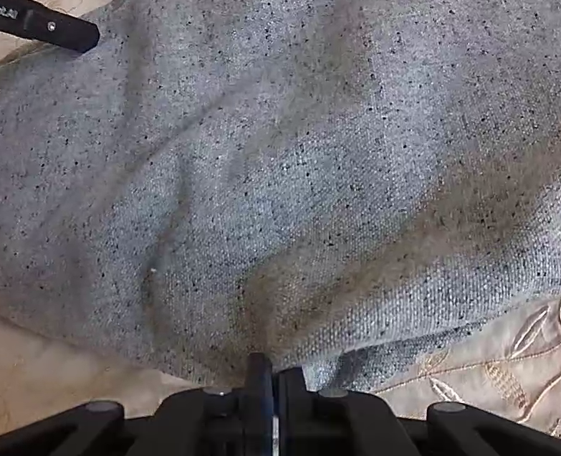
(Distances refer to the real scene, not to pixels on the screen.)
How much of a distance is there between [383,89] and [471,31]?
0.142 ft

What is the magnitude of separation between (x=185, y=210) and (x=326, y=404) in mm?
117

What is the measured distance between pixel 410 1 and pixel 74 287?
7.18 inches

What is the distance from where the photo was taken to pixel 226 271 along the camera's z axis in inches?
7.40

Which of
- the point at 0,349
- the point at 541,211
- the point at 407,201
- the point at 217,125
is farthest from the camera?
the point at 0,349

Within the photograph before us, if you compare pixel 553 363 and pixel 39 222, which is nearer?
pixel 553 363

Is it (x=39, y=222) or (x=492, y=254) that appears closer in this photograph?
(x=492, y=254)

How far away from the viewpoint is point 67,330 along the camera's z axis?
0.214m

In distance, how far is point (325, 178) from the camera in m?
0.184

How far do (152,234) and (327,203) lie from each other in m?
0.070

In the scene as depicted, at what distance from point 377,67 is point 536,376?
0.415ft

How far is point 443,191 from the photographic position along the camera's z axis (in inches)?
6.69

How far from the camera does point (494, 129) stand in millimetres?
170

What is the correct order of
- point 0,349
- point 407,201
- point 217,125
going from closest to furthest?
point 407,201 → point 217,125 → point 0,349

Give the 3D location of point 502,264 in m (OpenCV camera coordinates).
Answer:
(0.067, 0.011, 0.150)

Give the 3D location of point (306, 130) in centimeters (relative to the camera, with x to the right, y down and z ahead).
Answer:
(0.9, -3.6, 19.1)

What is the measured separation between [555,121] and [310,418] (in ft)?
0.429

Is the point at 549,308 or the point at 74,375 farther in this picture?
the point at 74,375

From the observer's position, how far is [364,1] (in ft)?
0.669

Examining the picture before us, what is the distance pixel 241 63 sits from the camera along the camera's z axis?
0.706 ft

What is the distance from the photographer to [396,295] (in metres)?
0.159

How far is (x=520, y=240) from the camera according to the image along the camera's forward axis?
0.151 metres

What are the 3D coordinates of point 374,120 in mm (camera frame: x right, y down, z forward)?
(33, -38, 184)
